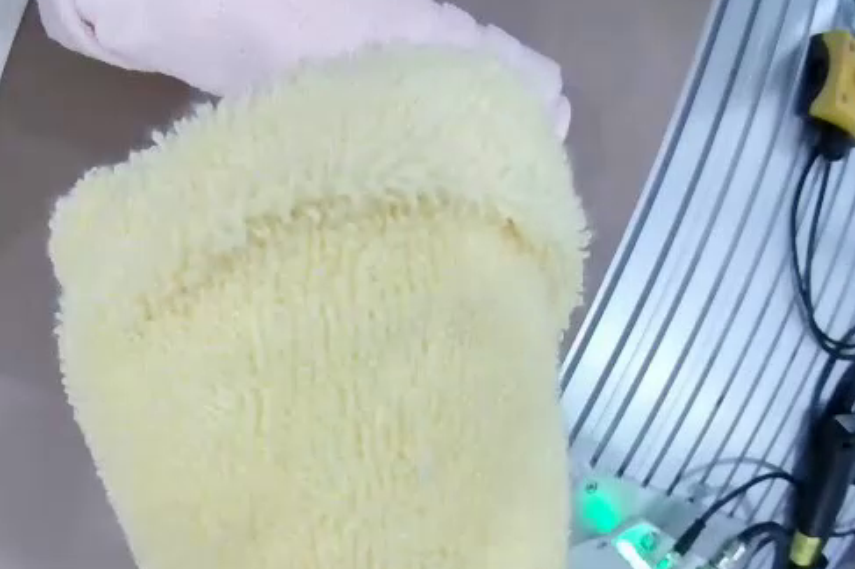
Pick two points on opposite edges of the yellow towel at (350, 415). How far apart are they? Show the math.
Real size ≈ 6.1 cm
Endpoints: (107, 488), (555, 354)
Apparent size = √((555 - 107)² + (488 - 354)²) = 468 px
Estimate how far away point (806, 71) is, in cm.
40.7
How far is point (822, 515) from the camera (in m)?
0.506
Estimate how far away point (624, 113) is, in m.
0.277
